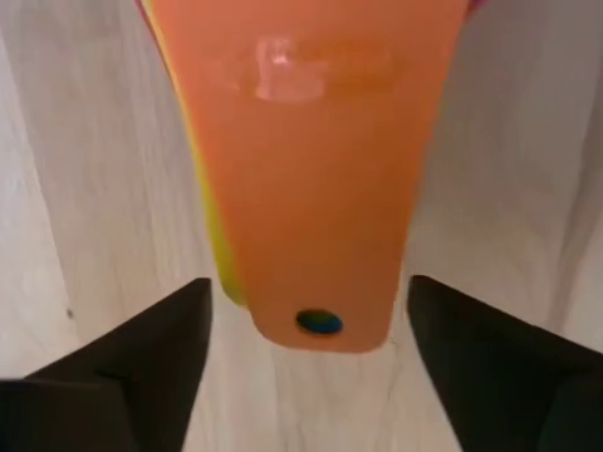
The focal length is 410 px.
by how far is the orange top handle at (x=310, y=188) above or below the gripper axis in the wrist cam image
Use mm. up 39 millimeters
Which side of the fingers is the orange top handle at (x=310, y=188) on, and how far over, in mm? left 4 millimeters
